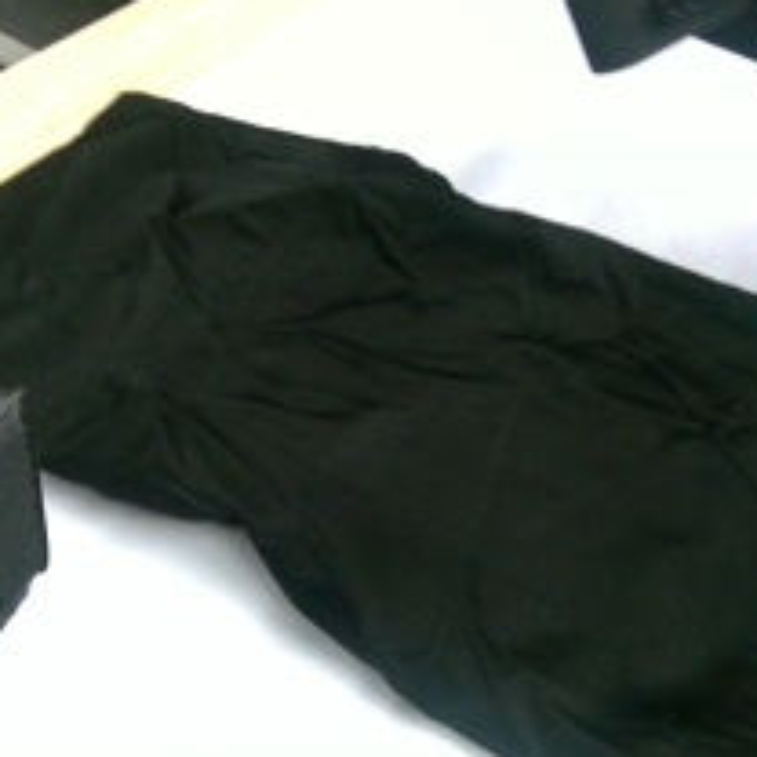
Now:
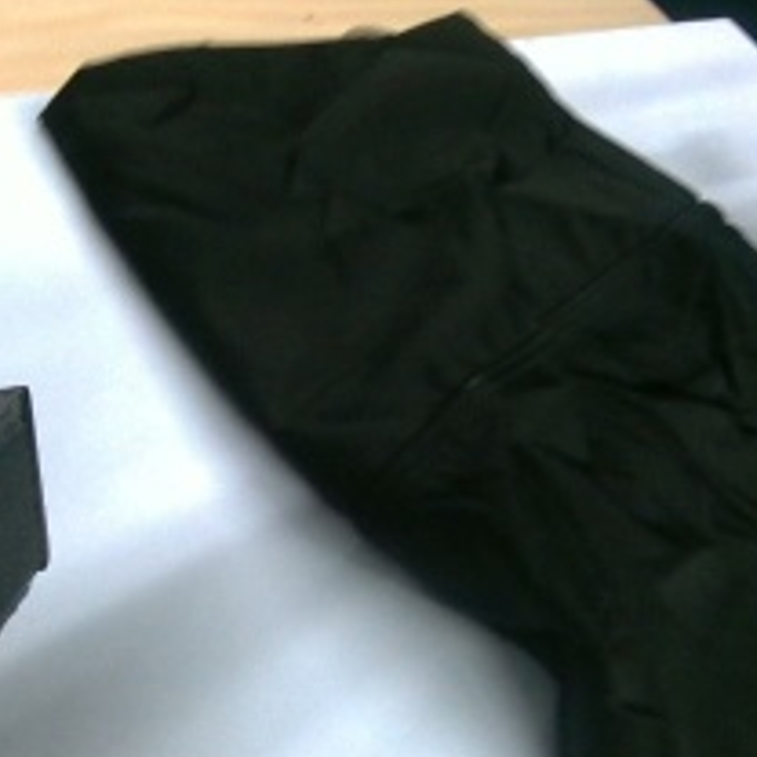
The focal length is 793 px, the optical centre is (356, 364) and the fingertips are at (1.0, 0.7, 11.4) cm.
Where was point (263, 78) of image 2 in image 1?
out of view
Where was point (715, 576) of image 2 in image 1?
[391, 425]
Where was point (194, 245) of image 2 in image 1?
out of view
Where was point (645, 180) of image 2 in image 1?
[298, 151]
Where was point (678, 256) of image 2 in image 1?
[327, 202]
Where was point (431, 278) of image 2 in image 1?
[131, 310]
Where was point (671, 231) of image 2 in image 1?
[313, 187]
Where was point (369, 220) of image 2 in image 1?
[90, 285]
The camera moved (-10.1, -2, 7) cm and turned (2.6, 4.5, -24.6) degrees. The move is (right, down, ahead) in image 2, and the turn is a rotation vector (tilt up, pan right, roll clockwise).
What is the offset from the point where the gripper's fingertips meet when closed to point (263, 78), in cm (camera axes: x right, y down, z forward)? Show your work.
Same point in image 1: out of view, so can't triangulate
Estimated depth ≈ 20.4 cm
Right of the camera = (x - centre x) · depth / focal length = (263 - 356) · 20.4 / 793 = -2.4 cm
Down from the camera = (y - centre y) · depth / focal length = (78 - 364) · 20.4 / 793 = -7.4 cm
Offset = (right, down, depth) - fingertips = (-2.4, -7.4, 20.4) - (1.0, 0.7, 11.4) = (-3.4, -8.1, 9.0) cm
Would closing now pinch that exact spot? no
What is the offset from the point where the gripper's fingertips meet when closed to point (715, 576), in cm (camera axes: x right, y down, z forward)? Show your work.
Same point in image 1: (391, 425)
Lens distortion: small
Corrected for the turn = (391, 425) rotated by (-2.6, -4.5, 24.6) degrees = (294, 456)
Shift in x = 294 - 715 = -421 px
Pixels from centre = 294 - 356 = -62 px
Depth = (focal length · move right - pixels from centre · move ahead) / shift = (793 · (-10.1) - (-62) · 7) / (-421) = (-8009.3 - (-434)) / (-421) = -7575.3 / (-421) = 18.0 cm
Right of the camera = (x - centre x) · depth / focal length = (715 - 356) · 18.0 / 793 = 8.1 cm
Down from the camera = (y - centre y) · depth / focal length = (576 - 364) · 18.0 / 793 = 4.8 cm
Offset = (right, down, depth) - fingertips = (8.1, 4.8, 18.0) - (1.0, 0.7, 11.4) = (7.1, 4.1, 6.6) cm
Would closing now pinch that exact spot? no
